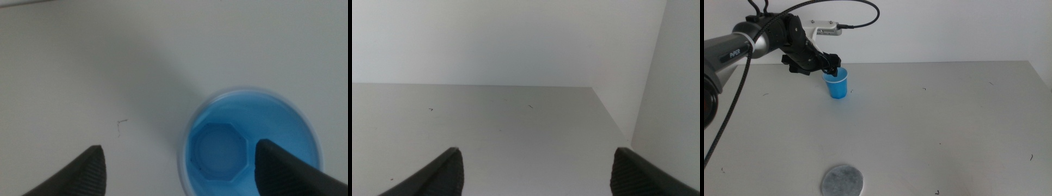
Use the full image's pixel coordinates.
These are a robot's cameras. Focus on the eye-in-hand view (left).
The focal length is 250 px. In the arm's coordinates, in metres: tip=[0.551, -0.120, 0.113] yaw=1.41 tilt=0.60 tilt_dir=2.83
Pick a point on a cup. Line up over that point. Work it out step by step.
Cup: at (247, 144)
Going straight down, the gripper lands at: (170, 160)
Error right in the picture ≈ 0.061 m
Error up in the picture ≈ 0.010 m
Picture right, in the arm's axes = (cos(yaw), sin(yaw)) = (cos(1.41), sin(1.41)) = (0.160, 0.987)
Picture up, in the arm's axes = (-sin(yaw), cos(yaw)) = (-0.987, 0.160)
Move = error right * picture right + error up * picture up = 0.061 * (0.160, 0.987) + 0.010 * (-0.987, 0.160) = (0.000, 0.062) m
Goal = tip + move = (0.551, -0.120) + (0.000, 0.062) = (0.551, -0.058) m
Length of the move = sqrt(0.000^2 + 0.062^2) = 0.062 m
Already lined up (within 0.02 m)? 0.062 >= 0.02, so no
